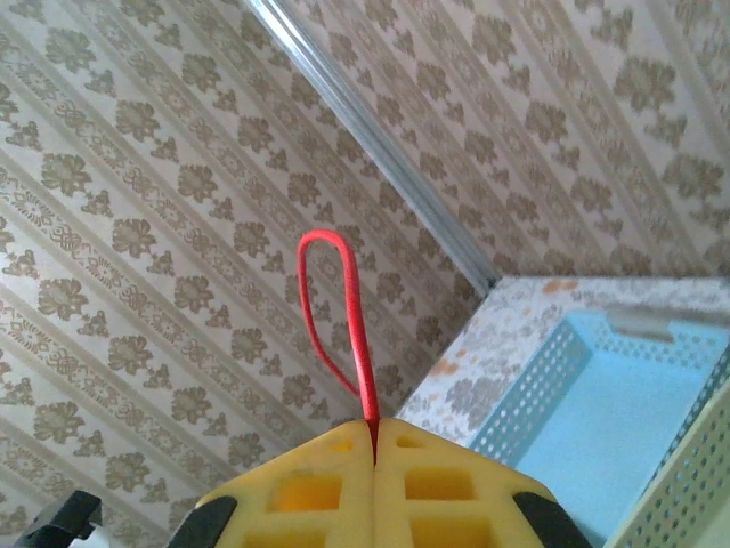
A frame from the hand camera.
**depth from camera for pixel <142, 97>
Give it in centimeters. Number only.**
74.0

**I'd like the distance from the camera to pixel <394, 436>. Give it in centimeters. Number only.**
8.2

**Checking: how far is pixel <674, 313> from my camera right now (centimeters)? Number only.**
60.4

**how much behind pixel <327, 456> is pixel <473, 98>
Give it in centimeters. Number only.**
60.7

